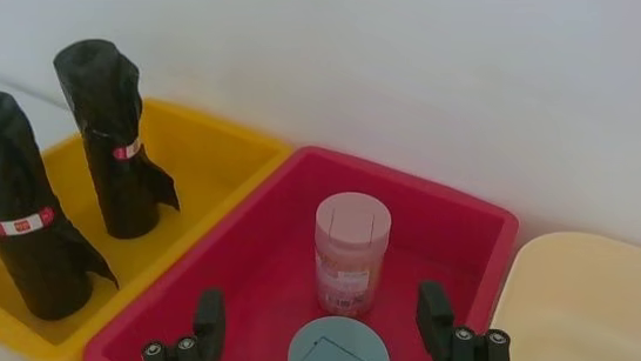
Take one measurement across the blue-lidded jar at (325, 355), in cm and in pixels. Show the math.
True size ~ 4.8 cm
Edge pixels: (288, 356), (387, 355)
Size in the image = sqrt((387 - 288)**2 + (356 - 355)**2) = 99 px
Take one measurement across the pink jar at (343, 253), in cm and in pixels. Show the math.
True size ~ 4.5 cm
Edge pixels: (315, 251), (384, 256)
Size in the image = sqrt((384 - 315)**2 + (256 - 251)**2) = 69 px
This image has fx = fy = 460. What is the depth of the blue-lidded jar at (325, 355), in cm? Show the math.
Depth = focal length * true size / size in the image = 460 * 4.8 / 99 = 22.3 cm
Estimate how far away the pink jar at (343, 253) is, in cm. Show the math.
Depth = focal length * true size / size in the image = 460 * 4.5 / 69 = 30.0 cm
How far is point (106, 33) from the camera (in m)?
0.466
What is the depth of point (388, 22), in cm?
31.5
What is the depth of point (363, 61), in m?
0.340
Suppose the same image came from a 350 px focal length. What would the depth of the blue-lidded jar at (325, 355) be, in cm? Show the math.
Depth = focal length * true size / size in the image = 350 * 4.8 / 99 = 17.0 cm
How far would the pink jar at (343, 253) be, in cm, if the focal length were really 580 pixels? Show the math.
Depth = focal length * true size / size in the image = 580 * 4.5 / 69 = 37.8 cm
